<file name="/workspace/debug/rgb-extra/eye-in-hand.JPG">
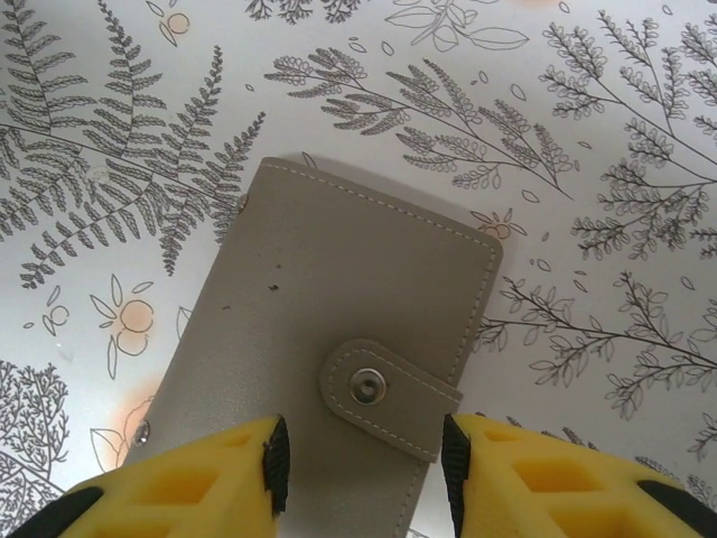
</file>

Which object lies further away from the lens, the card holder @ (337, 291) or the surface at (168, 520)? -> The card holder @ (337, 291) is deeper.
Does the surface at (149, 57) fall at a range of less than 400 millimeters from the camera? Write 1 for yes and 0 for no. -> 1
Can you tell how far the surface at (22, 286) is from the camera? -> That's 138 millimeters.
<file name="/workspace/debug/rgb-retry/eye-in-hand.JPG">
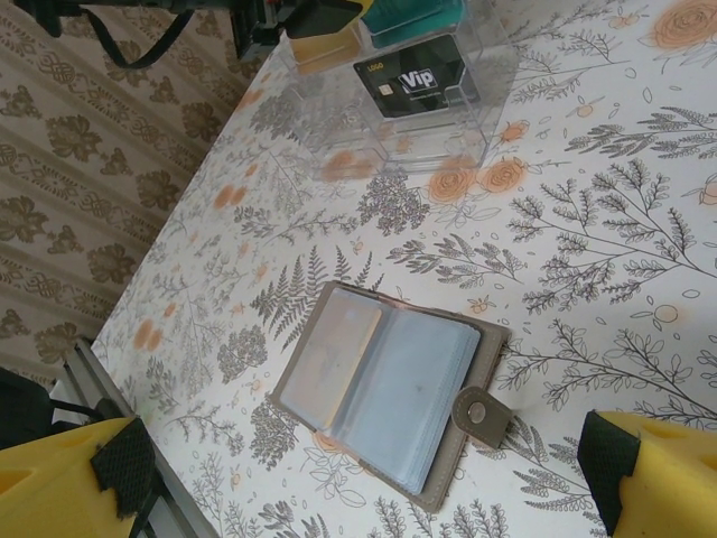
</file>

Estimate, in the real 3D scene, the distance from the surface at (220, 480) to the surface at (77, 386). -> Best guess: 386 millimeters.
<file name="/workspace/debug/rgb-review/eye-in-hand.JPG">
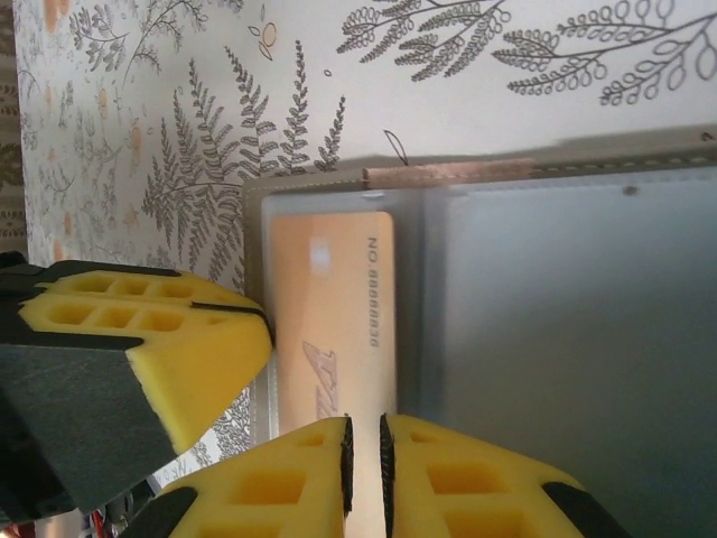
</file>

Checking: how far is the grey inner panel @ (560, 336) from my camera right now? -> About 86 millimeters from the camera.
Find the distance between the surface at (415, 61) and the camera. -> Looks like 104 millimeters.
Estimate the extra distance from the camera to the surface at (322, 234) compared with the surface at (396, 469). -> My estimate is 46 millimeters.
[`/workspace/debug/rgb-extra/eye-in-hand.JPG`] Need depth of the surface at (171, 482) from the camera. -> 69 millimeters.
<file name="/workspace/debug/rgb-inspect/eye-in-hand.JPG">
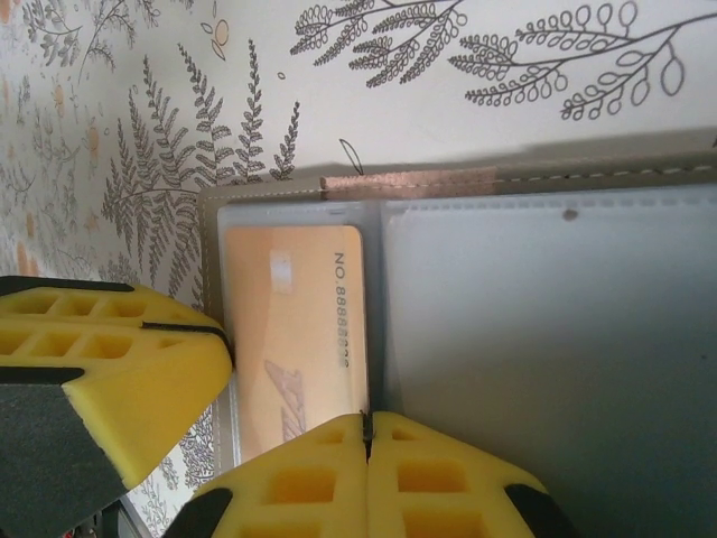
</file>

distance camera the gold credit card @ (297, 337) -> Approximately 111 millimeters.
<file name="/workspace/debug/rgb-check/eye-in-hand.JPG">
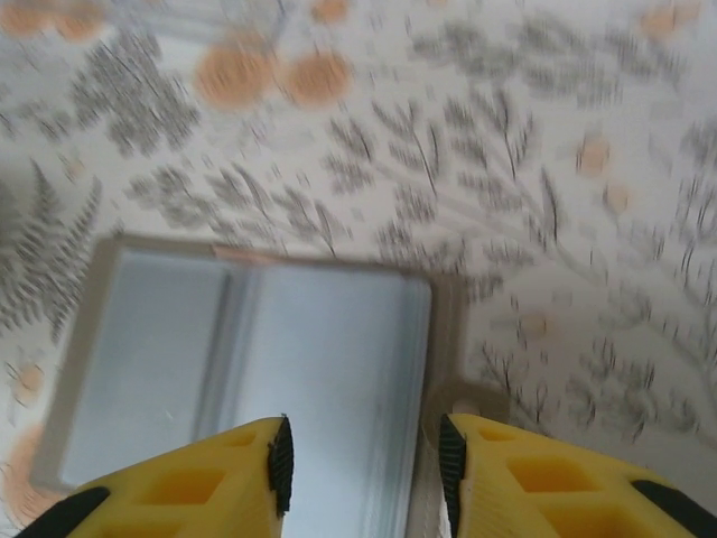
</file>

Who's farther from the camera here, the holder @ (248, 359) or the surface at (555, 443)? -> That would be the holder @ (248, 359).
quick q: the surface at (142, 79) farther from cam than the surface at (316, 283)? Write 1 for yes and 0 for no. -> 1
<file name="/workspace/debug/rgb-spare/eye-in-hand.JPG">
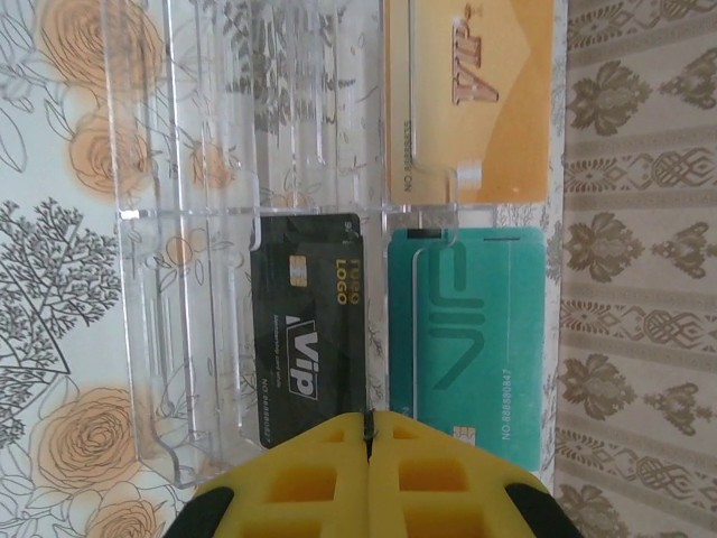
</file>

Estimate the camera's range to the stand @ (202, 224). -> That's 185 millimeters.
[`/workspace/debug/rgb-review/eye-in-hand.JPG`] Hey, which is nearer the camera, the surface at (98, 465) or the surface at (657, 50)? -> I'd say the surface at (657, 50).
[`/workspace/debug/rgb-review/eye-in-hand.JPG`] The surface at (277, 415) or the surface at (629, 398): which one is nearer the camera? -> The surface at (629, 398) is the nearer one.
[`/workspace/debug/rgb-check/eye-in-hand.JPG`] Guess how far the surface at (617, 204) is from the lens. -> Its depth is about 157 millimeters.
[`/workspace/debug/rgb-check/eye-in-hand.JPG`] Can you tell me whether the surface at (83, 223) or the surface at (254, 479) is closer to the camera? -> The surface at (254, 479) is in front.
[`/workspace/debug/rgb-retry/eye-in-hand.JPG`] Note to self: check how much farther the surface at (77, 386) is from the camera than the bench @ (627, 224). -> Roughly 367 millimeters.
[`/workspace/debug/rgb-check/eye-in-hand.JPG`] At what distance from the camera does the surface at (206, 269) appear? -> 179 millimeters or so.
